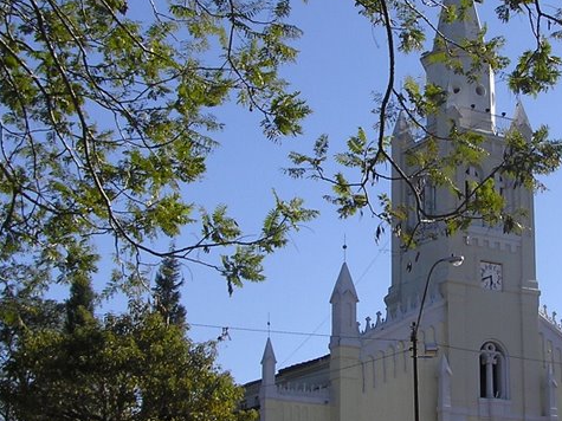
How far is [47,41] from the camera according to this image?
10.5 meters

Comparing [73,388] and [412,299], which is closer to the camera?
[73,388]

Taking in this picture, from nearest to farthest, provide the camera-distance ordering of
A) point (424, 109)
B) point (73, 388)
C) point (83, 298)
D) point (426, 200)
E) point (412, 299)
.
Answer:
point (424, 109) → point (426, 200) → point (73, 388) → point (83, 298) → point (412, 299)

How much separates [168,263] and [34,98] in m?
1.94

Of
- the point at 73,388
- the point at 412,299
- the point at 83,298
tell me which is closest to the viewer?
the point at 73,388

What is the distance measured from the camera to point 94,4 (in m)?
10.8

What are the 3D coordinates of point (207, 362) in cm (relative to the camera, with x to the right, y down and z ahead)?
(-160, 334, 2664)

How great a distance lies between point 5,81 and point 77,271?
174 cm

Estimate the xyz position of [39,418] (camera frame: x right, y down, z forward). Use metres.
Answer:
(-5.05, 4.37, 25.86)

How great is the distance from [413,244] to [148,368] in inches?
644

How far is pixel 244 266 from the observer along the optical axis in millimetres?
9448

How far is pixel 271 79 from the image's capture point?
10398 millimetres

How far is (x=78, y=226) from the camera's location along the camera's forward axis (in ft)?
34.9

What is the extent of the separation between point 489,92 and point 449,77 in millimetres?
1613

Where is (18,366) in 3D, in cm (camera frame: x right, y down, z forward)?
(-559, 333, 2637)

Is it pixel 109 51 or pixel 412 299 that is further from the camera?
pixel 412 299

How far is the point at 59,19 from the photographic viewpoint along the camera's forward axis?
413 inches

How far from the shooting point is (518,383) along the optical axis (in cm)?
3939

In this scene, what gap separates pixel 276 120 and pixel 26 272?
2.70 meters

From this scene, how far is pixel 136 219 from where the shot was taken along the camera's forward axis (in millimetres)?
10438

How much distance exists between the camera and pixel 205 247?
9574 millimetres

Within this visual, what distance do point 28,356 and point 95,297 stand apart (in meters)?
6.93

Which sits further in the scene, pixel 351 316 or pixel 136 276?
pixel 351 316
